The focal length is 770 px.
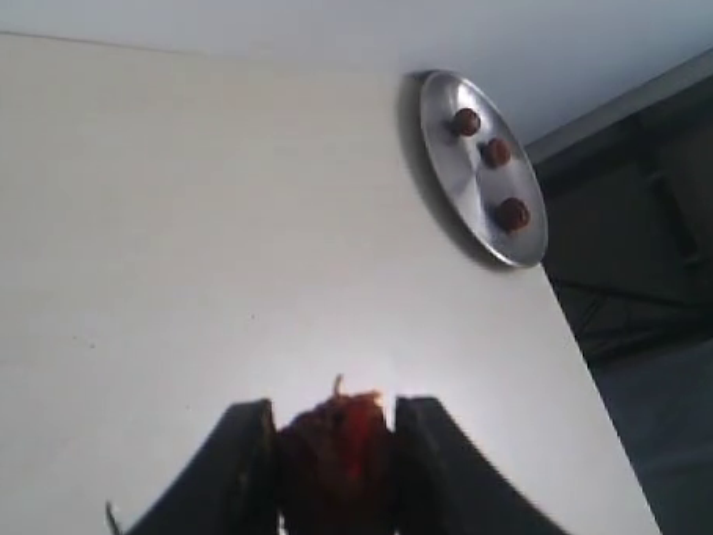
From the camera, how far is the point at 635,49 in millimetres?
1014

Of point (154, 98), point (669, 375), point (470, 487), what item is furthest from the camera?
point (669, 375)

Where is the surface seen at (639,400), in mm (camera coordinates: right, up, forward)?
(772, -364, 2173)

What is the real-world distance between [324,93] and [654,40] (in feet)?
1.944

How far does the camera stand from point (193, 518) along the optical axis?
83 millimetres

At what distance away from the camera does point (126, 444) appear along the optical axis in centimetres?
34.8

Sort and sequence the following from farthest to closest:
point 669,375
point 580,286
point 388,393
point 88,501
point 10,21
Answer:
point 580,286 > point 669,375 > point 388,393 > point 10,21 > point 88,501

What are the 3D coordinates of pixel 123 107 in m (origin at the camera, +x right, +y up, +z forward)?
(-0.130, 0.089, 0.425)

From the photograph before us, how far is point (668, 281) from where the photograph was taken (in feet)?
10.339

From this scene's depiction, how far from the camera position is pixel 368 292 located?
0.538 metres

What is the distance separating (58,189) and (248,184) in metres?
0.137

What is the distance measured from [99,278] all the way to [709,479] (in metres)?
1.897

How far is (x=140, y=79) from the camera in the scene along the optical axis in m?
0.445

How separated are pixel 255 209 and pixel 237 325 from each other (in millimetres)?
84

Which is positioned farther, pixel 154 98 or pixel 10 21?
pixel 154 98

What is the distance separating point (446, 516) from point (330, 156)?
498mm

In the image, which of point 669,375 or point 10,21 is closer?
point 10,21

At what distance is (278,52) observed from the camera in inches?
21.51

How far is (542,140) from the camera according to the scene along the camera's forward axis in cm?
137.0

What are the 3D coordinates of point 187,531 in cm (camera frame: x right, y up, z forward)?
(-1.8, -2.7, 8.1)

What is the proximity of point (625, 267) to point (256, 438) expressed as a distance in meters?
2.920

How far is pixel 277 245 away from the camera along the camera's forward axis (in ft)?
1.581

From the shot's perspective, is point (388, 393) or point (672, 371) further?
point (672, 371)
